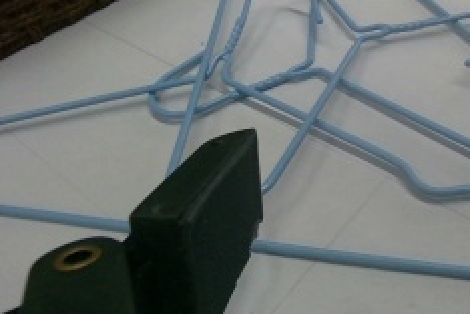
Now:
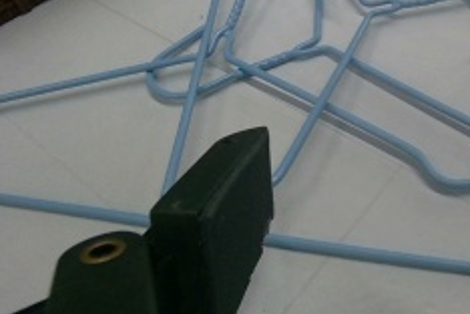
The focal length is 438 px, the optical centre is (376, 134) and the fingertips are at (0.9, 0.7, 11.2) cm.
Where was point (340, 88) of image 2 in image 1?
[330, 106]
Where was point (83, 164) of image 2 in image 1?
[84, 178]
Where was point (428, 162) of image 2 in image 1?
[413, 172]
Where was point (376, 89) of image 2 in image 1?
[364, 107]
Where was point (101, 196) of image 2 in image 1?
[100, 207]
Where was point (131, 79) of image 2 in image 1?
[133, 100]
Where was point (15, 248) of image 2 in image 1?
[15, 256]
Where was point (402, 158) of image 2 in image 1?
[388, 169]
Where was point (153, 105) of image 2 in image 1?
[153, 123]
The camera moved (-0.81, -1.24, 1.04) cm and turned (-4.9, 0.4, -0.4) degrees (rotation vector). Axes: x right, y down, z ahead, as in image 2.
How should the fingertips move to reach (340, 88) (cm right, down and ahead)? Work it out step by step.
Match in image 1: (330, 106)
Lens distortion: small
Without the rotation = (330, 106) rotated by (4.9, -0.4, 0.4) degrees = (327, 68)
Shift in y = 68 - 88 = -20 px
Pixels from centre = 68 - 134 = -66 px
Depth = (focal length * move down - pixels from centre * move ahead) / shift = (438 * (-1.24) - (-66) * 1.04) / (-20) = (-543.12 - (-68.64)) / (-20) = -474.48 / (-20) = 23.7 cm
Right of the camera = (x - centre x) * depth / focal length = (340 - 376) * 23.7 / 438 = -1.9 cm
Down from the camera = (y - centre y) * depth / focal length = (88 - 134) * 23.7 / 438 = -2.5 cm
Offset = (right, down, depth) - fingertips = (-1.9, -2.5, 23.7) - (0.9, 0.7, 11.2) = (-2.8, -3.2, 12.5) cm
Between the fingers? no
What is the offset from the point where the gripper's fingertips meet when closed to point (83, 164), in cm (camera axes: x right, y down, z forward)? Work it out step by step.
Match in image 1: (84, 178)
Lens distortion: small
Without the rotation = (84, 178) rotated by (4.9, -0.4, 0.4) degrees = (81, 138)
Shift in y = 138 - 164 = -26 px
Pixels from centre = 138 - 134 = 4 px
Depth = (focal length * move down - pixels from centre * move ahead) / shift = (438 * (-1.24) - 4 * 1.04) / (-26) = (-543.12 - 4.16) / (-26) = -547.28 / (-26) = 21.0 cm
Right of the camera ~ -14.2 cm
Down from the camera ~ 1.4 cm
Offset = (right, down, depth) - fingertips = (-14.2, 1.4, 21.0) - (0.9, 0.7, 11.2) = (-15.1, 0.7, 9.8) cm
Between the fingers? no
